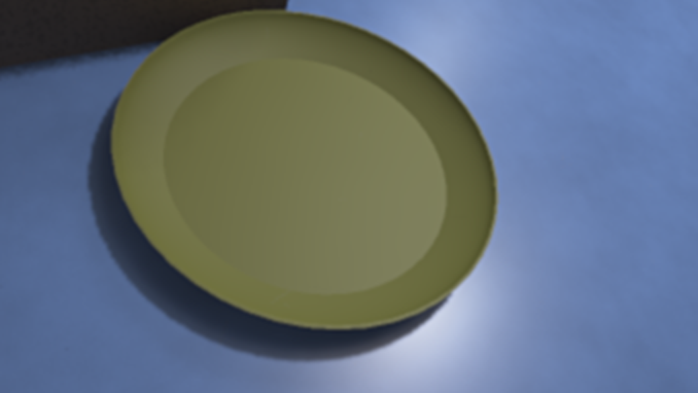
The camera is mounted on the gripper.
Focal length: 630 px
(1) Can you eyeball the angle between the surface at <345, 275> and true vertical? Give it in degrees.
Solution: Approx. 90 deg
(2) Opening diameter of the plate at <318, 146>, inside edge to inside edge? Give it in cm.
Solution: Approx. 18 centimetres
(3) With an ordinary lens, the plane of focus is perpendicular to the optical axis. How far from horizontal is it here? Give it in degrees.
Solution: Approx. 38 deg
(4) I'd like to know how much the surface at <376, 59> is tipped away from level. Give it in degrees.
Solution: Approx. 32 deg
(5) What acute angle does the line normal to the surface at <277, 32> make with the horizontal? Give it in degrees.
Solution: Approx. 57 deg
